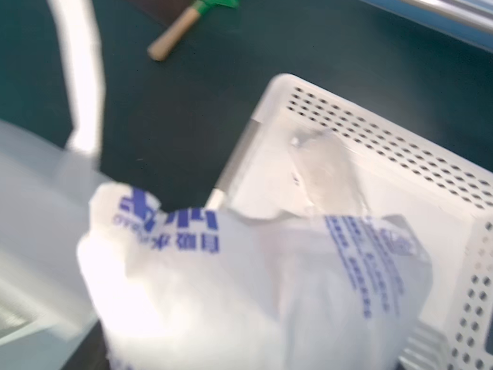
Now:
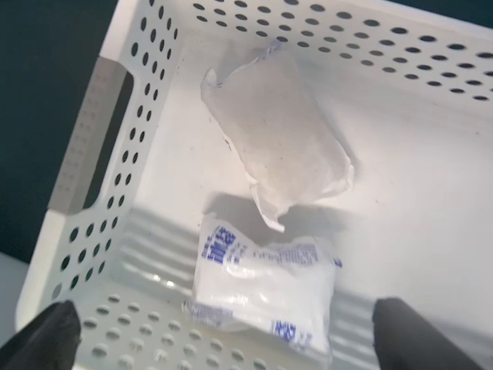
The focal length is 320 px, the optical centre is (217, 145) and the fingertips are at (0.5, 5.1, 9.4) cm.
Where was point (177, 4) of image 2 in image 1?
[282, 99]
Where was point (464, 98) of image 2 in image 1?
[432, 184]
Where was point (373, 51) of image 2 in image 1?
[385, 146]
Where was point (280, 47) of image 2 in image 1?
[331, 133]
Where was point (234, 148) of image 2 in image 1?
[302, 183]
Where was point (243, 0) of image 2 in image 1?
[322, 106]
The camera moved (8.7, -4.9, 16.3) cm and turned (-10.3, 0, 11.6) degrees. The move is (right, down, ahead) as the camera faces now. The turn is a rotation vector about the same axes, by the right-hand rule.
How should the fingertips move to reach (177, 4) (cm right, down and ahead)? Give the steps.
Match in image 1: (282, 99)
Lens distortion: small
Corrected for the turn = (282, 99) rotated by (10.3, 0, -11.6) degrees = (268, 25)
Shift in x = 268 - 177 = 91 px
Pixels from centre = 268 - 217 = 51 px
Depth = (focal length * move right - pixels from centre * move ahead) / shift = (320 * 8.7 - 51 * 16.3) / 91 = (2784 - 831.3) / 91 = 1952.7 / 91 = 21.5 cm
Right of the camera ~ -2.7 cm
Down from the camera ~ -8.8 cm
Offset = (right, down, depth) - fingertips = (-2.7, -8.8, 21.5) - (0.5, 5.1, 9.4) = (-3.2, -13.9, 12.1) cm
Would closing now pinch that exact spot? no
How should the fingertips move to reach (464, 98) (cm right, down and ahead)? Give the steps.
Match in image 1: (432, 184)
Lens distortion: small
Corrected for the turn = (432, 184) rotated by (10.3, 0, -11.6) degrees = (431, 82)
Shift in x = 431 - 464 = -33 px
Pixels from centre = 431 - 217 = 214 px
Depth = (focal length * move right - pixels from centre * move ahead) / shift = (320 * 8.7 - 214 * 16.3) / (-33) = (2784 - 3488.2) / (-33) = -704.2 / (-33) = 21.3 cm
Right of the camera ~ 16.5 cm
Down from the camera ~ -2.9 cm
Offset = (right, down, depth) - fingertips = (16.5, -2.9, 21.3) - (0.5, 5.1, 9.4) = (16.0, -8.0, 11.9) cm
Would closing now pinch that exact spot? no
